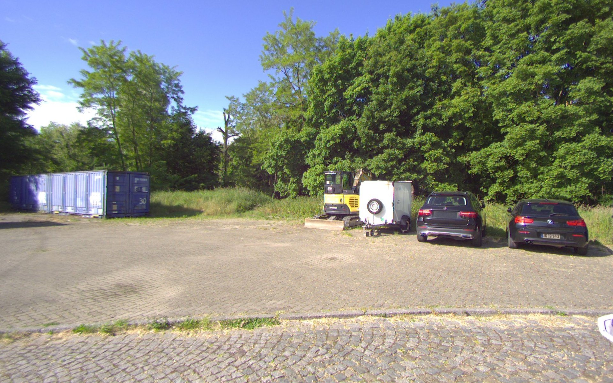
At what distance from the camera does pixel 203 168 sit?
3988 centimetres

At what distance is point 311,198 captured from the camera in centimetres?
1875

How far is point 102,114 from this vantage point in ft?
105

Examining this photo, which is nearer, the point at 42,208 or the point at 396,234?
the point at 396,234

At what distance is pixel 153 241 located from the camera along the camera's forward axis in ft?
30.0

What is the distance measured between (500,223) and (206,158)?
34.2 m

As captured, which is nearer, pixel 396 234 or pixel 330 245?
pixel 330 245

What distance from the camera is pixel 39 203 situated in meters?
21.5

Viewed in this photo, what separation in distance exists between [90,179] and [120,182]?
5.67 feet

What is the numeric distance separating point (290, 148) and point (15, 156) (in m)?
23.1

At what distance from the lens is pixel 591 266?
6.86m

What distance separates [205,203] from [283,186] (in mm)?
10108

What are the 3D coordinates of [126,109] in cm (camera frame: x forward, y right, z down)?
(3032, -1754, -782)

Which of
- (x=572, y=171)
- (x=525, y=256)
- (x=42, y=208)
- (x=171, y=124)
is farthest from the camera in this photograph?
(x=171, y=124)

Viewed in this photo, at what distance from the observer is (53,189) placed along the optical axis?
20378 millimetres

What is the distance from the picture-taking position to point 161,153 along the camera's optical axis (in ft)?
108

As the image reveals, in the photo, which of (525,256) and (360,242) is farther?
(360,242)

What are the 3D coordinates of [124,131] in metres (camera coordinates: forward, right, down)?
(34.03, -19.98, -6.48)

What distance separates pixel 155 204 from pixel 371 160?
48.7ft

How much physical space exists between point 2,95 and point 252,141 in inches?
777

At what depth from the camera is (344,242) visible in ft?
31.4

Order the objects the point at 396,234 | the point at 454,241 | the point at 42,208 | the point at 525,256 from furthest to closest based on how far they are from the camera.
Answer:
the point at 42,208, the point at 396,234, the point at 454,241, the point at 525,256

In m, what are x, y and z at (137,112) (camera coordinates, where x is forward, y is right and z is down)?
(31.75, -17.31, -7.92)
